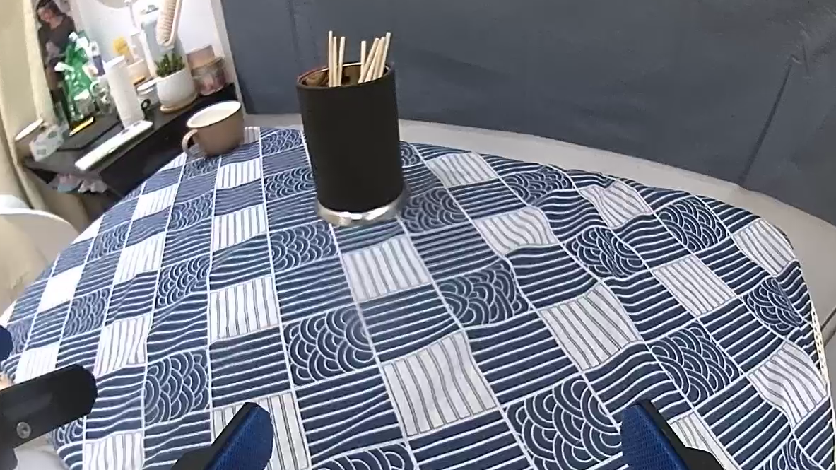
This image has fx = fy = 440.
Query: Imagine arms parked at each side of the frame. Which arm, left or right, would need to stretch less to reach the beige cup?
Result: left
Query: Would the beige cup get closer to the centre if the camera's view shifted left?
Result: yes
